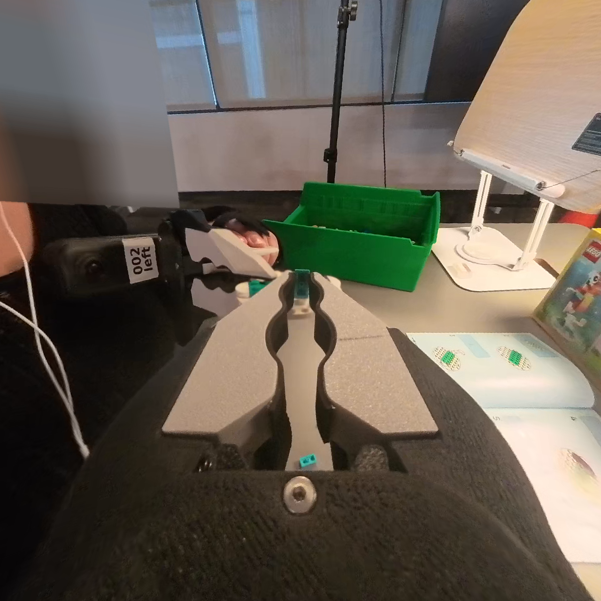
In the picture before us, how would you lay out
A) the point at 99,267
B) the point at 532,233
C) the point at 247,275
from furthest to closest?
the point at 532,233 > the point at 99,267 > the point at 247,275

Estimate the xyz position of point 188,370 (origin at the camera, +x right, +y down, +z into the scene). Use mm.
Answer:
(-32, 20, 81)

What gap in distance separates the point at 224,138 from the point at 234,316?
3015 mm

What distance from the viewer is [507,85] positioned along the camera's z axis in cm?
45.9

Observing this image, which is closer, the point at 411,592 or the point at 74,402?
the point at 411,592

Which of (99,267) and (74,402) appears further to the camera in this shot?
(99,267)

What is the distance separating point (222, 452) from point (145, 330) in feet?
0.851

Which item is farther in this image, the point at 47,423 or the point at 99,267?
the point at 99,267

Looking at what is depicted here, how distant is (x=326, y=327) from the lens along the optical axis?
100 mm

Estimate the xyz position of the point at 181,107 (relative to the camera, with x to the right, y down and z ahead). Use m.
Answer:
(-1.099, -1.783, 2.583)

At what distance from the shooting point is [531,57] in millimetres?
424

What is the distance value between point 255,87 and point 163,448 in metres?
3.040

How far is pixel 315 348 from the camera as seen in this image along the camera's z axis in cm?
39.4

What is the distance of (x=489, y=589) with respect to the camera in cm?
4.0

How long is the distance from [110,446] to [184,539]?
1.16 inches

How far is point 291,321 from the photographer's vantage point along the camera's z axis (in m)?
0.437

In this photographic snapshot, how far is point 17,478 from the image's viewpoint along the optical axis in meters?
0.173

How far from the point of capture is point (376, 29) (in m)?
2.105

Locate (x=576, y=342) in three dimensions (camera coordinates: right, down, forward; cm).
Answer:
(34.2, 5.1, 34.7)

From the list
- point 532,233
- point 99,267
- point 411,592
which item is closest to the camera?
point 411,592

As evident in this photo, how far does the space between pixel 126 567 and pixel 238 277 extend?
0.192 m

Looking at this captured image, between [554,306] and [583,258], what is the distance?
0.231ft

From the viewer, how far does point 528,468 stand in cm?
26.5
